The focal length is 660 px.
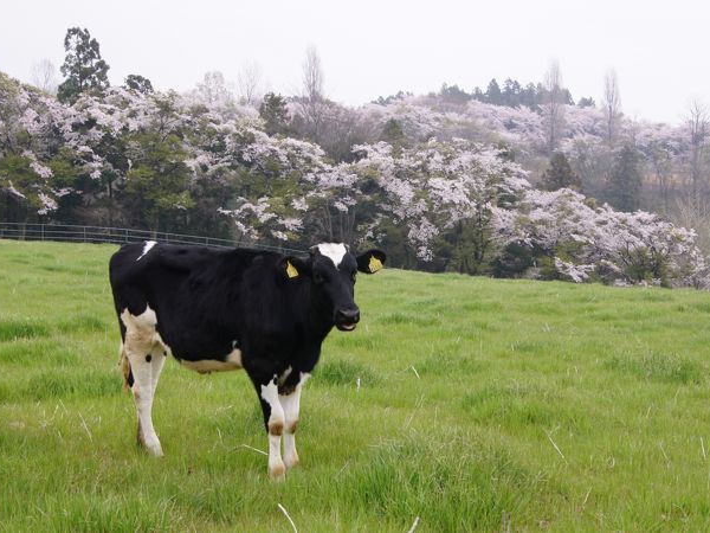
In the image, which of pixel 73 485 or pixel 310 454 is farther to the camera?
pixel 310 454

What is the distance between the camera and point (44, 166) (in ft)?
119

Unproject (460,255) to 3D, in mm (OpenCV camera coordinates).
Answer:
(6500, -691, 40312)

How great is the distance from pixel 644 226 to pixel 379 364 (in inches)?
1403

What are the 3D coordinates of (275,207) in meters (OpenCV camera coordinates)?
(-4.65, -3.41, 38.25)

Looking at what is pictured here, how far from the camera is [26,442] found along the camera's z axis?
463cm

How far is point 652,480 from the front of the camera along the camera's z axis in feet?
14.3

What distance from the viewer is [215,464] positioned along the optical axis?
461 centimetres

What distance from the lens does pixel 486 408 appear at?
20.2 feet

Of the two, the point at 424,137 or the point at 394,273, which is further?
the point at 424,137

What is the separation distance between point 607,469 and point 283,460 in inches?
91.1

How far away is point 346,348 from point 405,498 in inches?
246

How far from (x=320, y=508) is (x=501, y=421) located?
2.69 m

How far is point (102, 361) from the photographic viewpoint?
777 centimetres

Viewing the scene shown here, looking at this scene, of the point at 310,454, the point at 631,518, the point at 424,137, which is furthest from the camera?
the point at 424,137

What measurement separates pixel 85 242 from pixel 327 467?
118 ft

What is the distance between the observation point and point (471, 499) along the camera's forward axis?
350 cm

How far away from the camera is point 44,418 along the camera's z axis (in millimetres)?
5363

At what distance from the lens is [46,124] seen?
127ft

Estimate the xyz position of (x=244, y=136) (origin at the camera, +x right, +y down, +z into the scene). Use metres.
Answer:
(-7.06, -8.27, 41.94)

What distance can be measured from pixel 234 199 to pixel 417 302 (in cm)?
3081

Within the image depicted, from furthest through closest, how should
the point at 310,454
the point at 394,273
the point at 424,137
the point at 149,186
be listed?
1. the point at 424,137
2. the point at 149,186
3. the point at 394,273
4. the point at 310,454

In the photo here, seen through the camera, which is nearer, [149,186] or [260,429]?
[260,429]
